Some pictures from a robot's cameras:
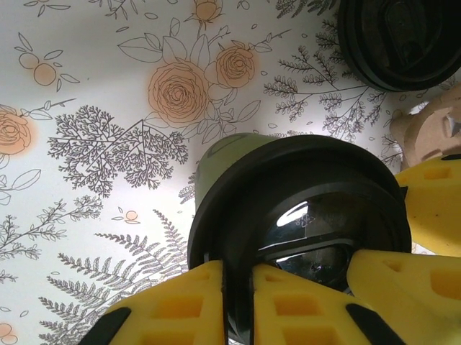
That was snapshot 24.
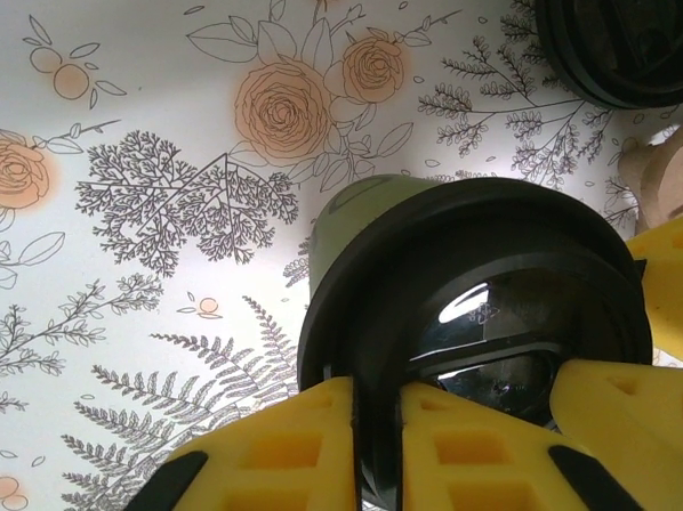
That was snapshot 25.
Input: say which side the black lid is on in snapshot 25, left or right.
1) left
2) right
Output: 2)
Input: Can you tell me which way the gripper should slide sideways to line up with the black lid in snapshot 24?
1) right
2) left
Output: 1)
